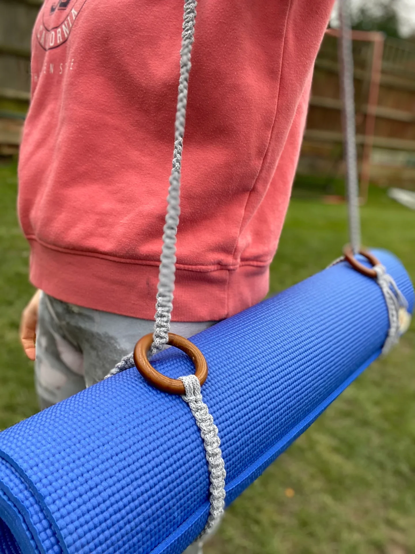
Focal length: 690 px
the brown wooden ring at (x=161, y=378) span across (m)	0.068
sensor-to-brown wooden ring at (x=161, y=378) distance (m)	0.625
